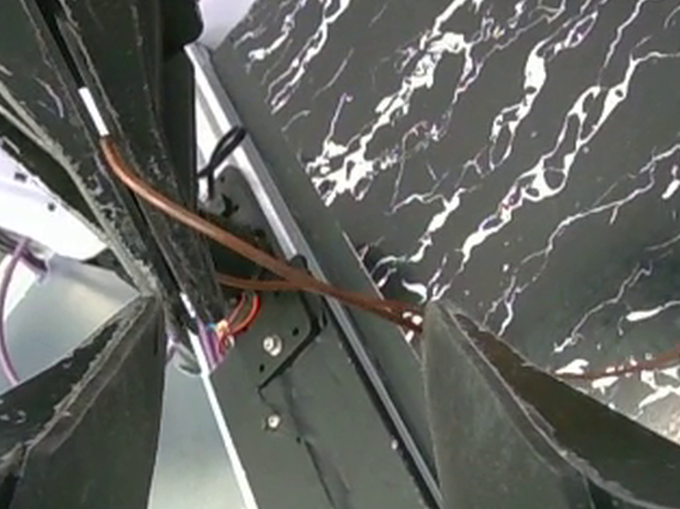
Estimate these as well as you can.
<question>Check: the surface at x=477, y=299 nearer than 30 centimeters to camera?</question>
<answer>no</answer>
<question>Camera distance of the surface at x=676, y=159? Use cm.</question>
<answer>roughly 46.1 centimeters</answer>
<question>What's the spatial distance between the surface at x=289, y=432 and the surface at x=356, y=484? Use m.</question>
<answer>roughly 0.072 meters</answer>
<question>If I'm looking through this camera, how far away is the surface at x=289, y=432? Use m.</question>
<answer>roughly 0.596 meters</answer>
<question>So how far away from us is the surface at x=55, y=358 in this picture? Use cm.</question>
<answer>roughly 84.9 centimeters</answer>
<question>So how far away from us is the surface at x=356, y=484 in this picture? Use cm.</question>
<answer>roughly 54.4 centimeters</answer>
